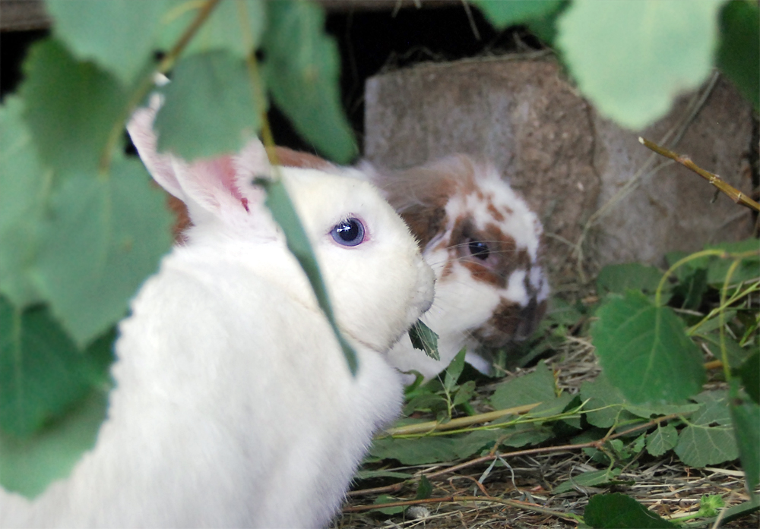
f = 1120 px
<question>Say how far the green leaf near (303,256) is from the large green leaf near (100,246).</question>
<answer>6.7 cm</answer>
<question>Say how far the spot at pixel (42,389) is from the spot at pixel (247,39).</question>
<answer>14.0 cm</answer>
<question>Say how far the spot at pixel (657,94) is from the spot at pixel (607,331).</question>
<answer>11.1 cm</answer>
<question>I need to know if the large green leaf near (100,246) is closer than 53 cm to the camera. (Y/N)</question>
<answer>Y</answer>
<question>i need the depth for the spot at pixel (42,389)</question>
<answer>39.0 cm</answer>
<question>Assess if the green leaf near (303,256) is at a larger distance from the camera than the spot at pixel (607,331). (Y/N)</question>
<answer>N</answer>
